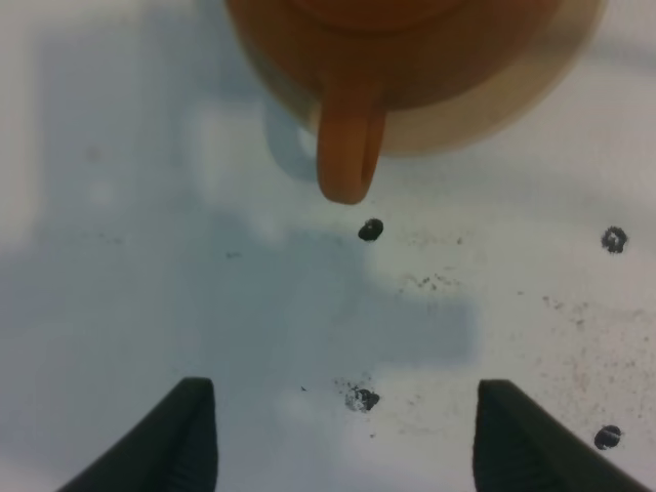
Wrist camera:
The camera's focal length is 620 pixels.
Query: If I'm looking through this camera, how far away is the spot at pixel (136, 203)? I need it in centimeters. Leave out the unit.
Result: 21.4
Query: Tell me if the spot at pixel (498, 186) is farther away than the spot at pixel (24, 114). (yes/no)
Result: no
Query: Please report the distance between the lens and the spot at pixel (535, 236). I need it in centimeters. Leave out the unit.
Result: 18.7
